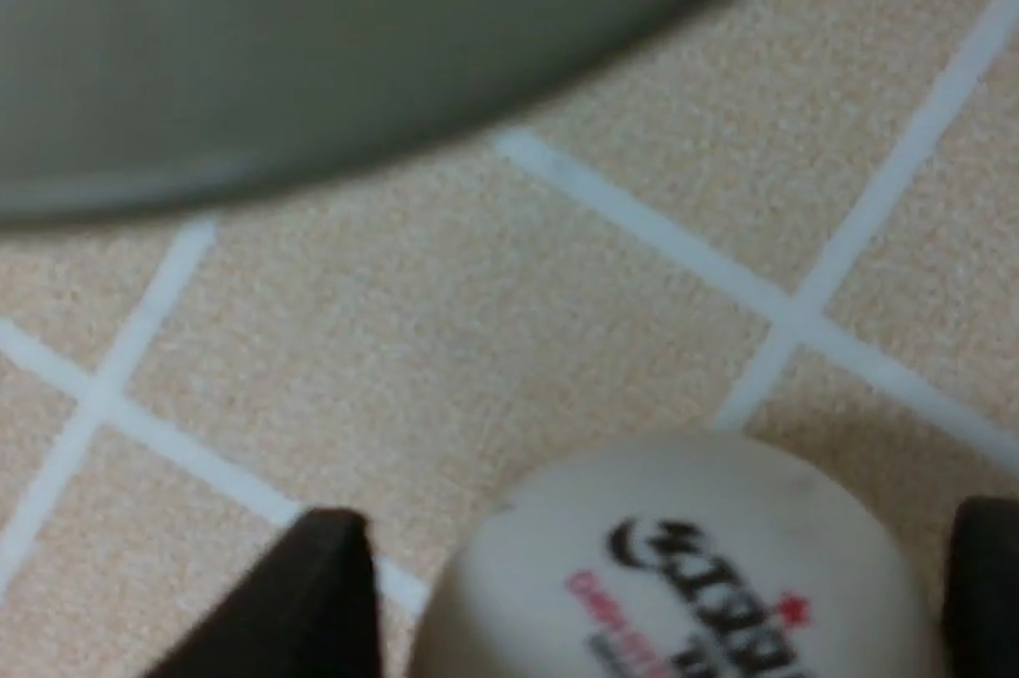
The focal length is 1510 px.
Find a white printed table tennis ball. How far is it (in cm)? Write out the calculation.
Location: (675, 632)
Edge pixels: (425, 613), (927, 613)
Span in the image = 927 - 425 = 502 px
Physical span ~ 3.5 cm
Distance from the camera = focal length * physical span / span in the image = 1510 * 3.5 / 502 = 10.5 cm
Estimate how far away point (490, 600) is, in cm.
10.2
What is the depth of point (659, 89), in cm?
12.6
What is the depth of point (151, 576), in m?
0.137
